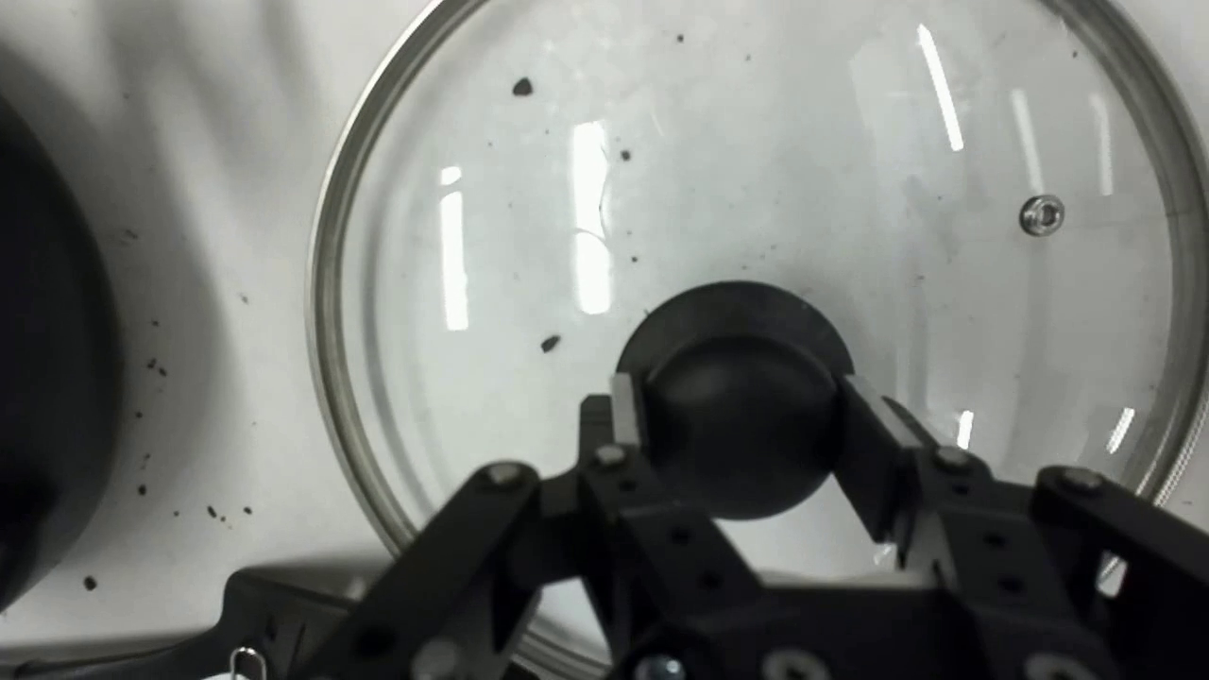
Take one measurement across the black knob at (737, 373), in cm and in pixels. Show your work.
Actual size ≈ 5.7 cm
Endpoints: (711, 285), (779, 513)
Size in the image = √((779 - 711)² + (513 - 285)²) = 238 px
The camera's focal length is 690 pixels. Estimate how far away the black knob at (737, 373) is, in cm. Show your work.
Distance from the camera = focal length × actual size / size in the image = 690 × 5.7 / 238 = 16.5 cm
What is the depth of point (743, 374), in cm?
15.3
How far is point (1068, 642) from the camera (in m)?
0.076
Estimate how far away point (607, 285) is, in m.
0.219
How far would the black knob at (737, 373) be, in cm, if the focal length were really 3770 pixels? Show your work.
Distance from the camera = focal length × actual size / size in the image = 3770 × 5.7 / 238 = 90.3 cm
